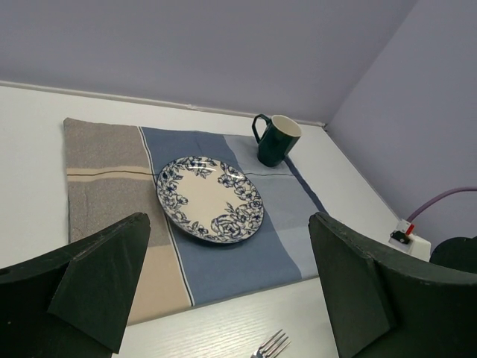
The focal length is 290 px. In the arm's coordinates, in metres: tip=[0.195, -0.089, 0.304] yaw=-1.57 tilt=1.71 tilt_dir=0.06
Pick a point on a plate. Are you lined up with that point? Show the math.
Plate: at (210, 198)
Going straight down, the gripper lands: below the image
Error right in the image ~ 0.063 m
Error up in the image ~ 0.306 m
Image right, in the arm's axes = (cos(yaw), sin(yaw)) = (cos(-1.57), sin(-1.57)) = (0.001, -1.000)
Image up, in the arm's axes = (-sin(yaw), cos(yaw)) = (1.000, 0.001)
Move = error right * image right + error up * image up = 0.063 * (0.001, -1.000) + 0.306 * (1.000, 0.001) = (0.306, -0.063) m
New position = tip + move = (0.195, -0.089) + (0.306, -0.063) = (0.501, -0.152) m
Distance to move = sqrt(0.306**2 + (-0.063)**2) = 0.312 m
Lined up (within 0.02 m)? 0.312 >= 0.02, so no
